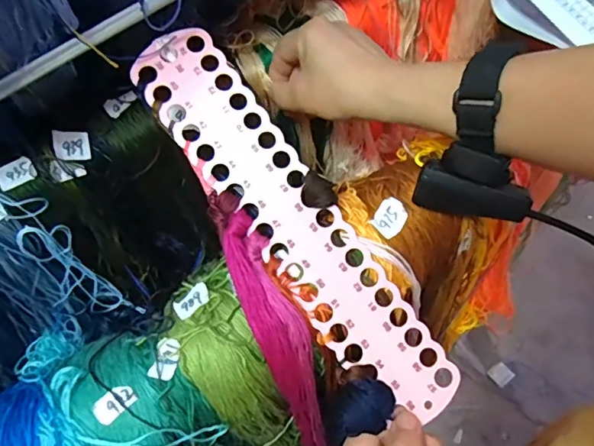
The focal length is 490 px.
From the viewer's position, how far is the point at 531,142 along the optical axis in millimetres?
278

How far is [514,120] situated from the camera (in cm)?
27.7

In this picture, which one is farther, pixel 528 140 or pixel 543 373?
pixel 543 373

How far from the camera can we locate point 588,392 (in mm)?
1322

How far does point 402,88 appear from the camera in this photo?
0.31m

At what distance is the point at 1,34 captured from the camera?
0.27 metres

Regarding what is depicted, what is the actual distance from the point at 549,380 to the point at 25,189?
53.59 inches

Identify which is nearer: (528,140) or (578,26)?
(528,140)

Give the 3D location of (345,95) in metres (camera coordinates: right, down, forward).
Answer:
(0.033, -0.088, 0.335)

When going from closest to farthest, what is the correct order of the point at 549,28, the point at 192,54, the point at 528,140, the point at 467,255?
the point at 528,140
the point at 192,54
the point at 467,255
the point at 549,28

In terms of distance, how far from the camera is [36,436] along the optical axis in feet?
0.89

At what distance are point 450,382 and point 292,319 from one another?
11.1 cm

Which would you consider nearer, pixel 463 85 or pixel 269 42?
pixel 463 85

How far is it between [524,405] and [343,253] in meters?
1.15

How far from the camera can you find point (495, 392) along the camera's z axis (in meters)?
1.23

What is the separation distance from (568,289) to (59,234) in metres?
1.48

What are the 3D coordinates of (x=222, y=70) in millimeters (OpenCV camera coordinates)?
(-48, -99, 317)

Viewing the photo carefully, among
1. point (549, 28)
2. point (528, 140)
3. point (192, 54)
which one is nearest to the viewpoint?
point (528, 140)

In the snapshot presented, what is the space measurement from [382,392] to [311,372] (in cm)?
4.5

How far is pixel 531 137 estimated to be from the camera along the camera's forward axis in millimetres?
277

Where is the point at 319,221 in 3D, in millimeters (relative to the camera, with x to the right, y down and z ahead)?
(15, -1, 315)

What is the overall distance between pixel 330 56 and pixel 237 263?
15.8 centimetres

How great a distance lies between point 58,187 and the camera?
343mm
